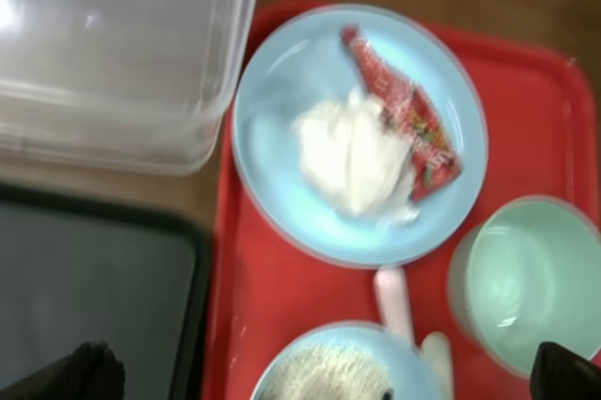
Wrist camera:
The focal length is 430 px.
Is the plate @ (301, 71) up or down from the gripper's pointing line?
Move up.
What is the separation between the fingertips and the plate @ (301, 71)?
247mm from the fingertips.
